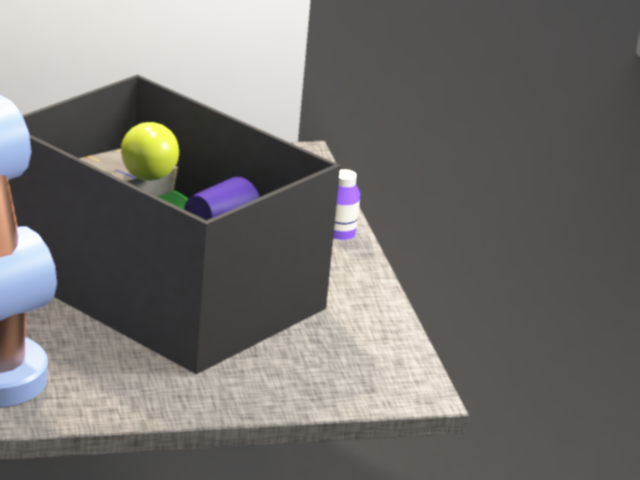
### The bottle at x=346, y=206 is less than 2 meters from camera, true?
No.

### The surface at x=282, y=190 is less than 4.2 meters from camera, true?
Yes.

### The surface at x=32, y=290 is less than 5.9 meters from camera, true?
Yes.

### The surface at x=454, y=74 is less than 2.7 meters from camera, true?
No.

